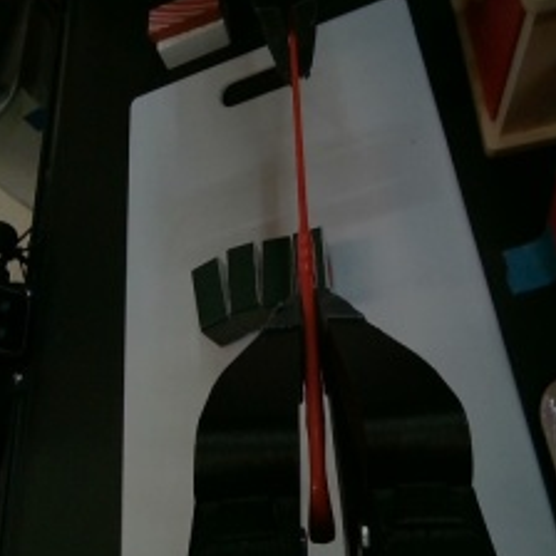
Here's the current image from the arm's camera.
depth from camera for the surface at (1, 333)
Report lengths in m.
That's 0.333 m.
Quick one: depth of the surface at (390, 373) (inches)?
About 3.3 in from the camera.
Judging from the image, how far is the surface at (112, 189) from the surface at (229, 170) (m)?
Best guess: 0.119 m.
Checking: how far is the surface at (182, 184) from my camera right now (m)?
Maybe 0.350 m.
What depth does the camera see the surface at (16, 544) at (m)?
About 0.298 m from the camera.
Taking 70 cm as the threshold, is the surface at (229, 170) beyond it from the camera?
no
